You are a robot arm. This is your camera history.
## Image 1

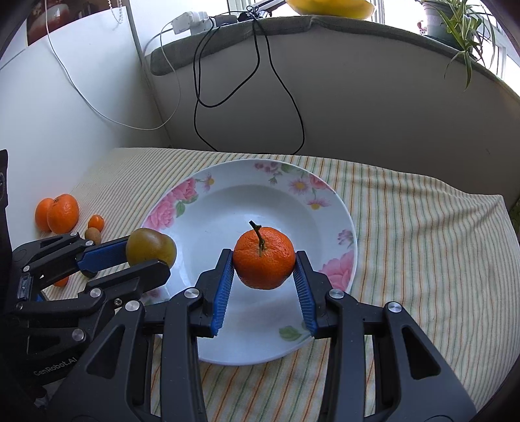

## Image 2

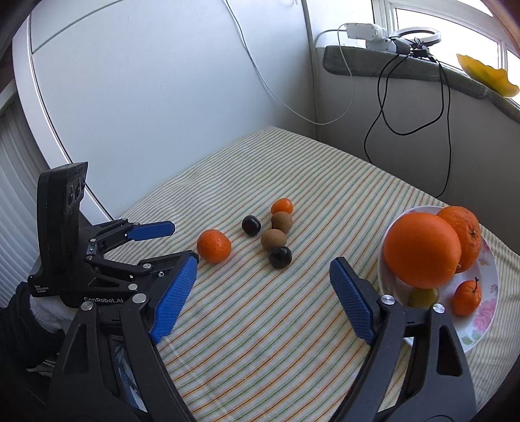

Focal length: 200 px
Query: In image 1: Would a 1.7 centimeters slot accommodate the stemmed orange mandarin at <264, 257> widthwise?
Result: no
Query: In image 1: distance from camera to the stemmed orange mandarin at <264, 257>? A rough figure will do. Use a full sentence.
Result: The camera depth at the stemmed orange mandarin at <264, 257> is 10 centimeters.
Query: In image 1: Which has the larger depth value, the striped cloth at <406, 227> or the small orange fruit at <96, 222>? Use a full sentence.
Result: When the striped cloth at <406, 227> and the small orange fruit at <96, 222> are compared by camera distance, the farther is the small orange fruit.
